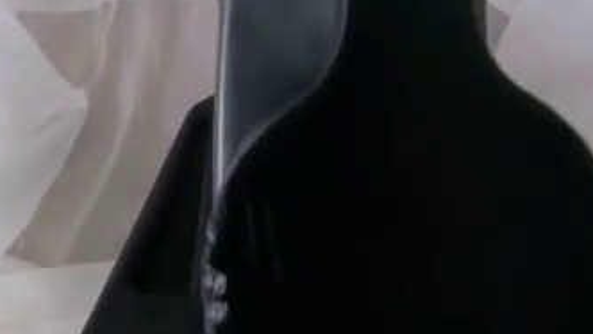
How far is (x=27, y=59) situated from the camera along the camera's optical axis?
0.650ft

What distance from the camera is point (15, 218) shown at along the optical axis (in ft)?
0.630

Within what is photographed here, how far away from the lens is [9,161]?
0.196 m

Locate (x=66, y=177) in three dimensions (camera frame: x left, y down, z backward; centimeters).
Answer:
(8.2, 0.4, -20.5)

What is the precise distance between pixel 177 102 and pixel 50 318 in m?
0.085

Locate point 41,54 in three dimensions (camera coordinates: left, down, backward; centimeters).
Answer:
(9.0, -4.0, -20.0)

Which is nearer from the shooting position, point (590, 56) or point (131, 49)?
point (590, 56)

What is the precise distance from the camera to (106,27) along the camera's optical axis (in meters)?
0.218

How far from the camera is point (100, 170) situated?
20.7cm

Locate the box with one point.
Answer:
(274, 25)

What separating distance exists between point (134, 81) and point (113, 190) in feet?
0.137

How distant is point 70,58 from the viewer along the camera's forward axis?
0.212 metres

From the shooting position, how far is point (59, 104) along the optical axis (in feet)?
0.676

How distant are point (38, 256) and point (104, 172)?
1.41 inches

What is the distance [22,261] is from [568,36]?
176 mm

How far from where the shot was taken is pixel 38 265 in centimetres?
19.4

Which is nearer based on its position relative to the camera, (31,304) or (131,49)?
(31,304)
